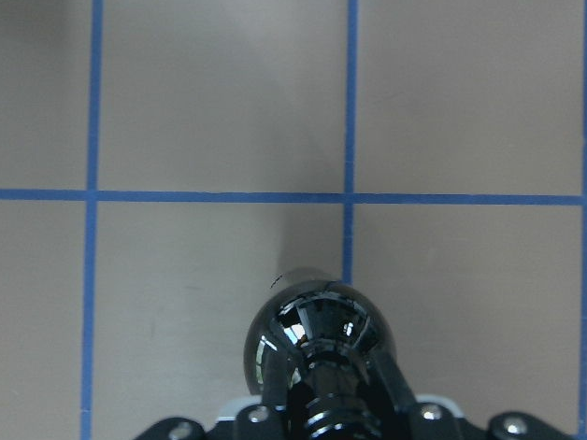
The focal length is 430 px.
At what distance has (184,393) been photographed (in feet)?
1.337

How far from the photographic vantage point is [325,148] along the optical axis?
1.367 ft

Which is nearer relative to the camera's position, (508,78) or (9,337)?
(9,337)

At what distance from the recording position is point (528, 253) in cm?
43.0

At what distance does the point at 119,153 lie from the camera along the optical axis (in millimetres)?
405

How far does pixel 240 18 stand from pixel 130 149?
0.534ft

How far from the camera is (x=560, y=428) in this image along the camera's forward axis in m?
0.431

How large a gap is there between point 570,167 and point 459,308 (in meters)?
0.183

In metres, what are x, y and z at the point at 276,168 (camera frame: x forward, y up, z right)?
(0.414, 0.049, -0.017)

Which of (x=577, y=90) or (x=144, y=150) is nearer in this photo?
(x=144, y=150)

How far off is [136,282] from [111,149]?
0.127 meters

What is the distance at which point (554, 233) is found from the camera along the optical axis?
43.2 cm

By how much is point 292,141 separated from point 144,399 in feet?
0.918

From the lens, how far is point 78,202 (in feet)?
1.320

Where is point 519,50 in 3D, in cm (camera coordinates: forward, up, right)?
(43.0, 17.0, 22.6)

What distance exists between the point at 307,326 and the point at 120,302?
0.903 ft

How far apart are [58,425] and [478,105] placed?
504mm

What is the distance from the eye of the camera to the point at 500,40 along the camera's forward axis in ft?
1.406

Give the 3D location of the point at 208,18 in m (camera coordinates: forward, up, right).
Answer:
(0.410, 0.191, -0.080)

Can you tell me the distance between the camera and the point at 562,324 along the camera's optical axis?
0.432 metres

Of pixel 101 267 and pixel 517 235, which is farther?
pixel 517 235
